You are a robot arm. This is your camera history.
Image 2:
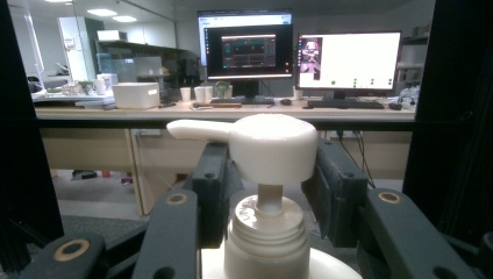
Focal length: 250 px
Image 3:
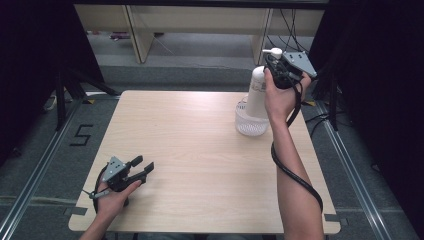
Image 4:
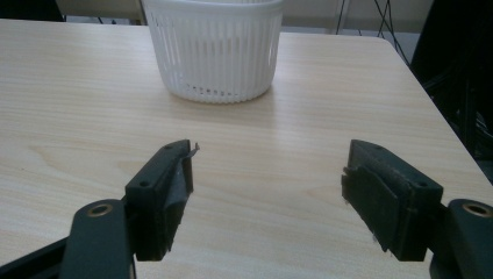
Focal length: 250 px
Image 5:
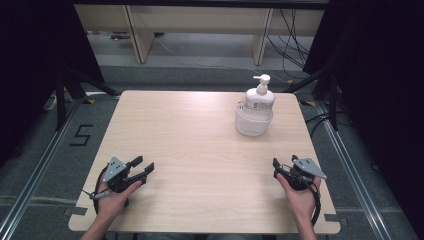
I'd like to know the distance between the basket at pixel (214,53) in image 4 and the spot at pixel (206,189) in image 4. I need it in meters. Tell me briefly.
Best guess: 0.12m.
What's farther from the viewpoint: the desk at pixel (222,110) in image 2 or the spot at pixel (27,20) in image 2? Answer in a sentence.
It's the spot at pixel (27,20) in image 2.
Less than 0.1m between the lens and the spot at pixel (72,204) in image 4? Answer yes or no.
No.
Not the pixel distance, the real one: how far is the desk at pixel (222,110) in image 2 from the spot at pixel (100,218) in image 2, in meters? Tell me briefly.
approx 1.14m
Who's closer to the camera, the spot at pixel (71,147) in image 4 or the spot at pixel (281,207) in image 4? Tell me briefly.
Should be the spot at pixel (281,207) in image 4.
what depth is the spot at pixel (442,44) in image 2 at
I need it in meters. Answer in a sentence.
It's roughly 0.89m from the lens.
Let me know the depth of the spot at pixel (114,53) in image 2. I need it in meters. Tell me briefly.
4.72m or so.
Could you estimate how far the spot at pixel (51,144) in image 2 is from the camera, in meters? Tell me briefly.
About 1.67m.
